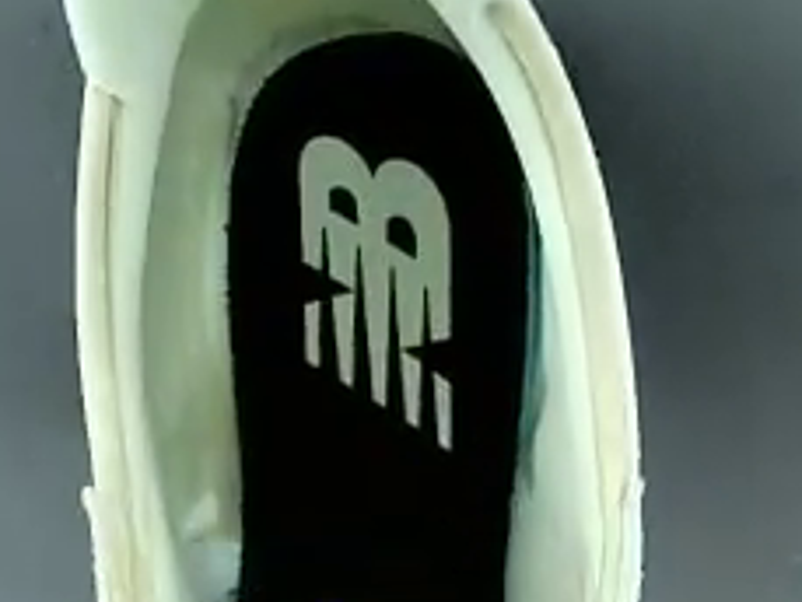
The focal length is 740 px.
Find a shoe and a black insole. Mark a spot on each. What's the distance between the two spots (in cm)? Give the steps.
Shoe: at (351, 299), depth ≈ 13.8 cm
Black insole: at (379, 229), depth ≈ 13.3 cm
Offset in the image plane ≈ 1.3 cm
Depth offset = 13.8 - 13.3 = 0.5 cm
Distance = √(offset in the image plane² + depth offset²) = √(1.3² + 0.5²) = 1.4 cm
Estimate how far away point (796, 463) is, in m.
0.169
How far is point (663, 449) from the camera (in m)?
0.174
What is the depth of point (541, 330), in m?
0.119
